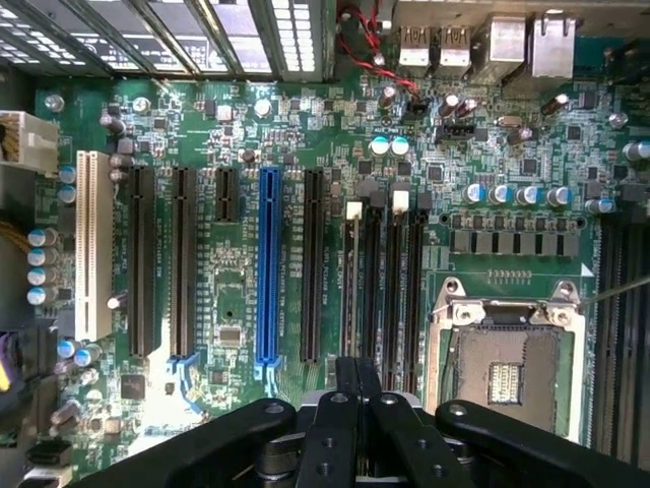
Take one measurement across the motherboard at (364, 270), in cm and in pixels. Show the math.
Physical size ≈ 26.6 cm
Endpoints: (41, 279), (599, 264)
Apparent size = √((599 - 41)² + (279 - 264)²) = 558 px
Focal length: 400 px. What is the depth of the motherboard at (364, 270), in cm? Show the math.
Depth = focal length × physical size / apparent size = 400 × 26.6 / 558 = 19.1 cm
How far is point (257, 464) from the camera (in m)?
0.09
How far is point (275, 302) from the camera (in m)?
0.19
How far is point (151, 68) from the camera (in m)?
0.18
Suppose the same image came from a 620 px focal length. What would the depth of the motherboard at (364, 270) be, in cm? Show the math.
Depth = focal length × physical size / apparent size = 620 × 26.6 / 558 = 29.6 cm
